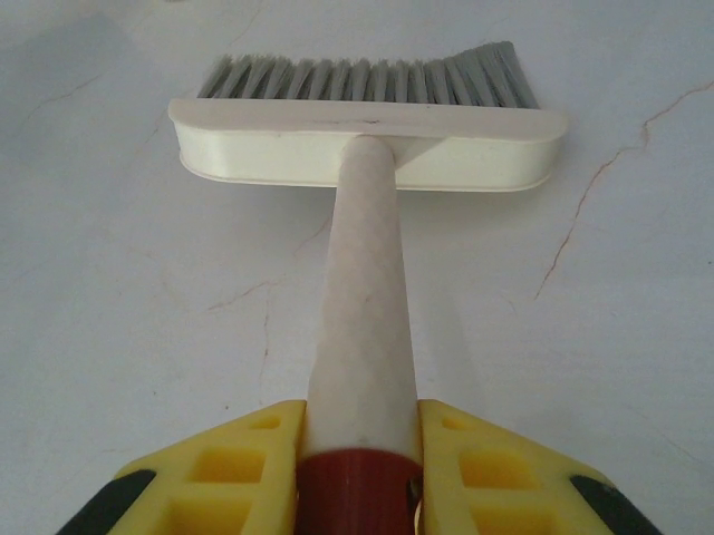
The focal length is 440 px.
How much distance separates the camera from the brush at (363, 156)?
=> 14.6 cm
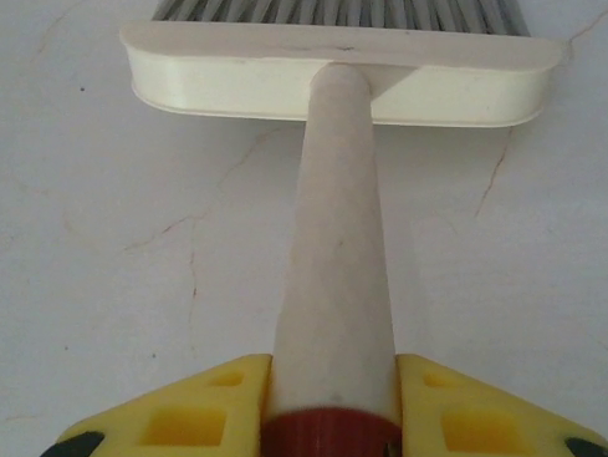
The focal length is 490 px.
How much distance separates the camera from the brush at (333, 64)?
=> 15.4 cm
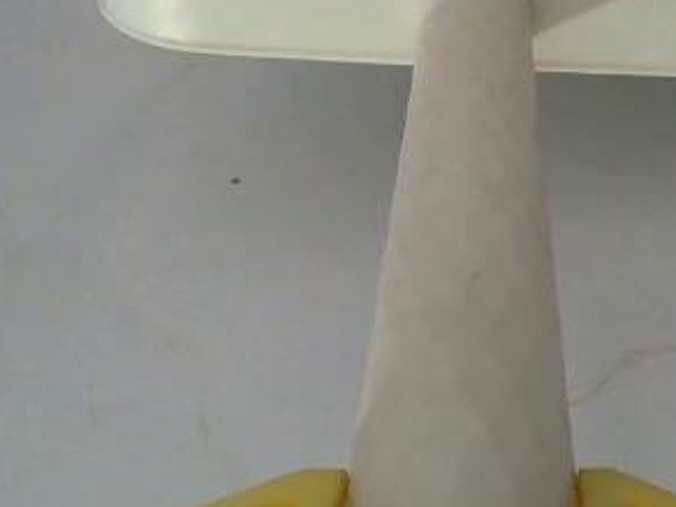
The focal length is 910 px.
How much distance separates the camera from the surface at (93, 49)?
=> 31.0 cm
